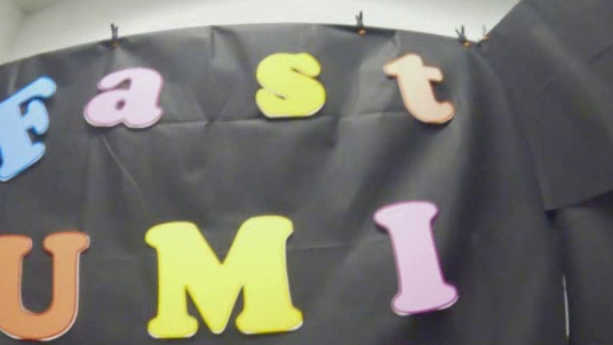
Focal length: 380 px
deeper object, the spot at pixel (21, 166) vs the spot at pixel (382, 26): The spot at pixel (382, 26).
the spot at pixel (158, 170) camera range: 876 mm.
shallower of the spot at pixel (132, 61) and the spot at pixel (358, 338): The spot at pixel (358, 338).
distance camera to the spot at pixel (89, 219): 787 mm.
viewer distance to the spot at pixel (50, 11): 1744 mm.
